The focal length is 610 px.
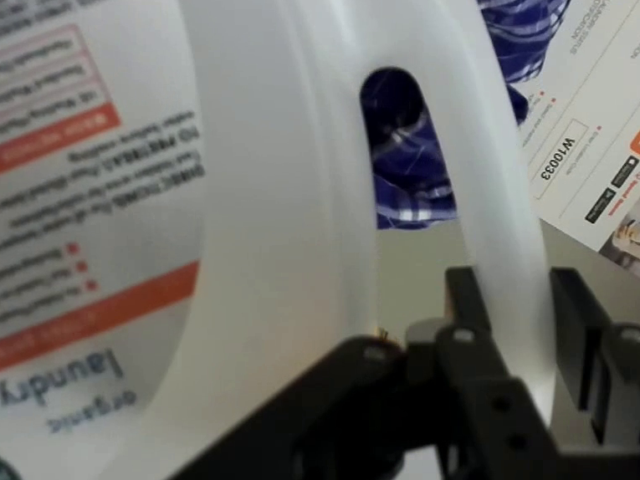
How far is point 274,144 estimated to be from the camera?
0.464ft

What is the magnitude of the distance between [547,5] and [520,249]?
1.137 ft

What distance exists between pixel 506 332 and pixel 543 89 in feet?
2.898

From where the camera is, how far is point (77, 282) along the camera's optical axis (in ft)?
0.486

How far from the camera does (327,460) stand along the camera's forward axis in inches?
4.05

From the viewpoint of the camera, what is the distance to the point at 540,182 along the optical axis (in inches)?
38.54

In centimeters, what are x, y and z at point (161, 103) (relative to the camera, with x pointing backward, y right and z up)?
(-14.1, -3.4, 3.0)

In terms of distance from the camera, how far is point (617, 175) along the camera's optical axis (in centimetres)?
94.4

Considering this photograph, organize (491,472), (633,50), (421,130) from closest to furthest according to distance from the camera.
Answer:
(491,472)
(421,130)
(633,50)

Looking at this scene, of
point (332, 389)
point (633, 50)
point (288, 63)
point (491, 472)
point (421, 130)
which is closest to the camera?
point (491, 472)

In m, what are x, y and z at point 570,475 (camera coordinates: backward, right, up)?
(-0.079, 0.033, -0.032)

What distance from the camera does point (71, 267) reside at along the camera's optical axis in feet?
0.485

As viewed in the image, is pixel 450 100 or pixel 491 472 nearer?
pixel 491 472

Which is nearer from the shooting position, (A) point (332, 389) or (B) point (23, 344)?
(A) point (332, 389)

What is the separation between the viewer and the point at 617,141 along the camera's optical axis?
36.51 inches

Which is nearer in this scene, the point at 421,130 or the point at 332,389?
the point at 332,389

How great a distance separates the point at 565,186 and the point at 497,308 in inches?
35.61

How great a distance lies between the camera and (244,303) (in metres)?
0.144

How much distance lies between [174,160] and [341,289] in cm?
4.7

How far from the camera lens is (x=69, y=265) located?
0.148 meters

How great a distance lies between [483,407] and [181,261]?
79 mm

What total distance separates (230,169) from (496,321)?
0.240 feet

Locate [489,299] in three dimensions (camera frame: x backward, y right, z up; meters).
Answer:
(-0.148, 0.042, -0.015)
